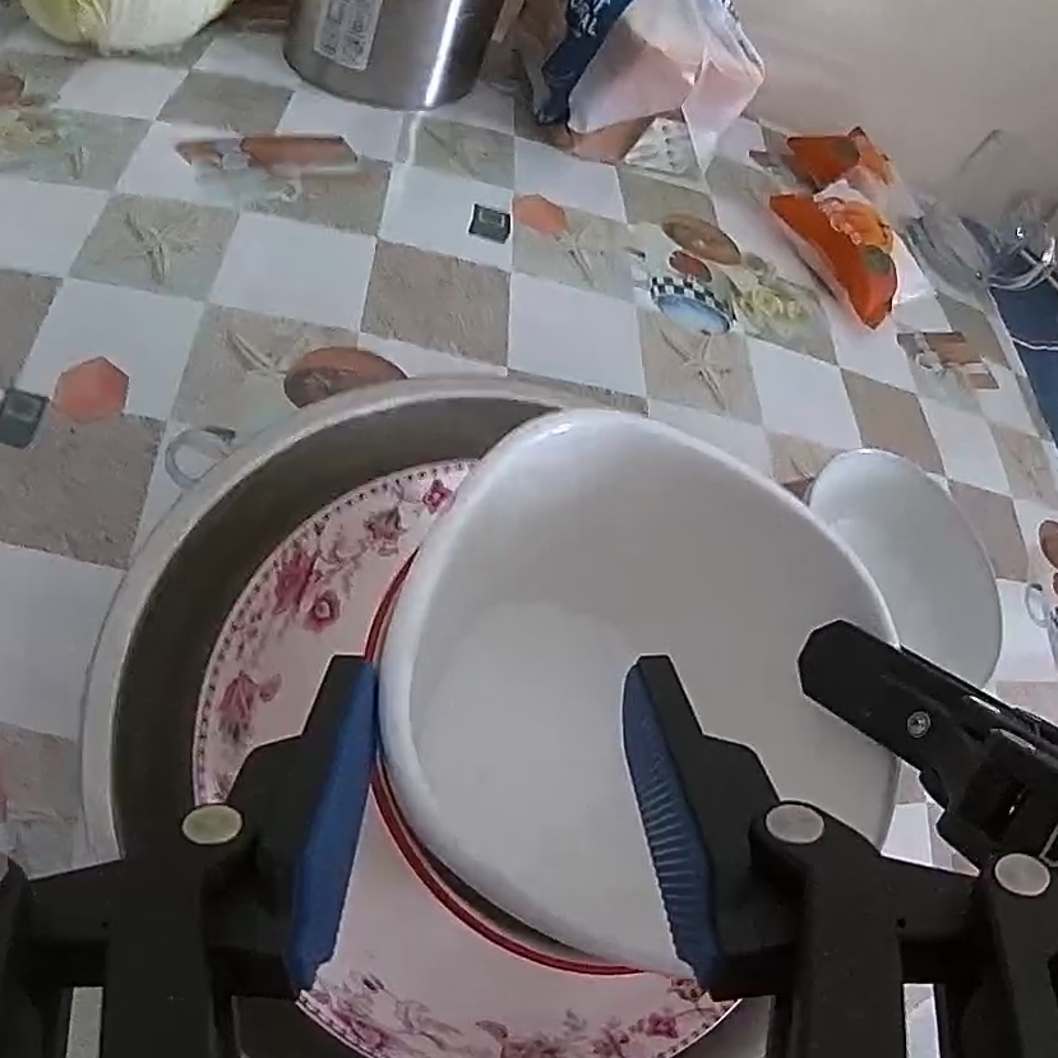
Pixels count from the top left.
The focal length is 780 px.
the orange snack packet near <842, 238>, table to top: 4.3 cm
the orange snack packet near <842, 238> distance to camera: 43.4 cm
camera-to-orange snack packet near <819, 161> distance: 50.6 cm
